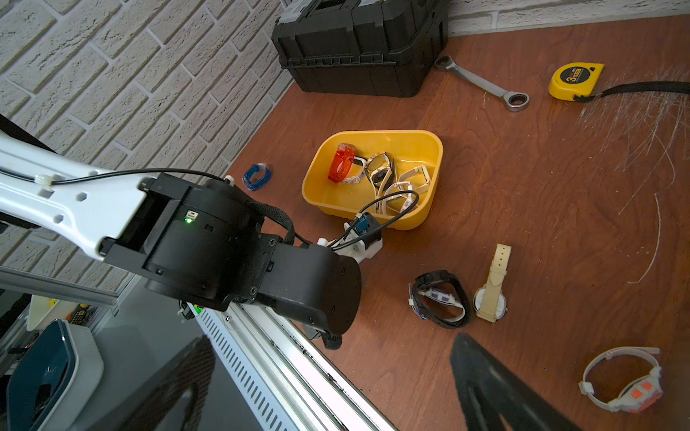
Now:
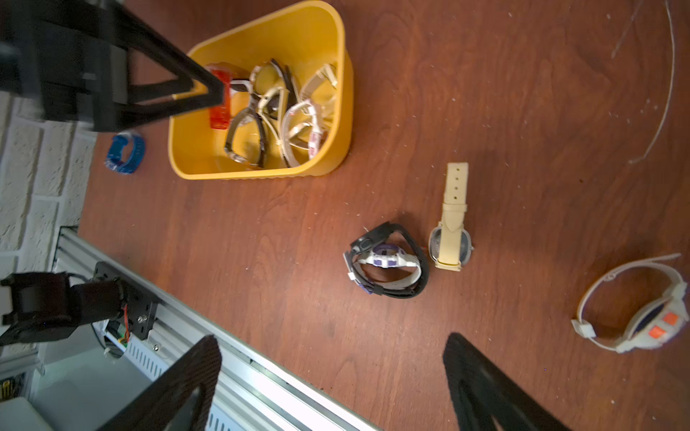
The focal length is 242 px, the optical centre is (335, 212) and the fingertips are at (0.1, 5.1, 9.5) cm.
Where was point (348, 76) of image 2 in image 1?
[438, 176]
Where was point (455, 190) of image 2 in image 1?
[500, 260]
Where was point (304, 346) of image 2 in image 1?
[355, 351]
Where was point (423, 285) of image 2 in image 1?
[465, 323]
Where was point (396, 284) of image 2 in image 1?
[443, 319]
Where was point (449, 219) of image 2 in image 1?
[493, 277]
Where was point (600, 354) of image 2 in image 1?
[600, 416]
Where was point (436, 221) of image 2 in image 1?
[481, 283]
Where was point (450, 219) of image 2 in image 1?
[493, 277]
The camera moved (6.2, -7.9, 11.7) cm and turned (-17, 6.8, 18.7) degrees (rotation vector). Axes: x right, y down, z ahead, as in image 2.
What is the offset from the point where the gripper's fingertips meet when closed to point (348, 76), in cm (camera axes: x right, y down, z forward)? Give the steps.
In image 1: (438, 176)
Lens distortion: small
Corrected for the turn = (438, 176) rotated by (17, -6.8, -18.7) degrees = (385, 71)
Shift in x = 385 − 348 = 37 px
Pixels from centre = 385 − 335 = 50 px
Depth = (focal length × move right − pixels from centre × move ahead) ÷ shift = (242 × 6.2 − 50 × 11.7) ÷ 37 = (1500.4 − 585) ÷ 37 = 915.4 ÷ 37 = 24.7 cm
Right of the camera ≈ 1.4 cm
Down from the camera ≈ -13.0 cm
Offset = (right, down, depth) − fingertips = (1.4, -13.0, 24.7) − (0.1, 5.1, 9.5) = (1.3, -18.1, 15.2) cm
Between the fingers? no
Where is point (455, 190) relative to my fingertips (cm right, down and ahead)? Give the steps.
In image 1: (500, 260)
Lens distortion: small, but non-square pixels can throw off triangulation
Depth ≈ 19.2 cm
Right of the camera = (x − centre x) × depth ÷ focal length = (455 − 335) × 19.2 ÷ 242 = 9.5 cm
Down from the camera = (y − centre y) × depth ÷ focal length = (190 − 212) × 19.2 ÷ 242 = -1.7 cm
Offset = (right, down, depth) − fingertips = (9.5, -1.7, 19.2) − (0.1, 5.1, 9.5) = (9.4, -6.8, 9.7) cm
Between the fingers? no
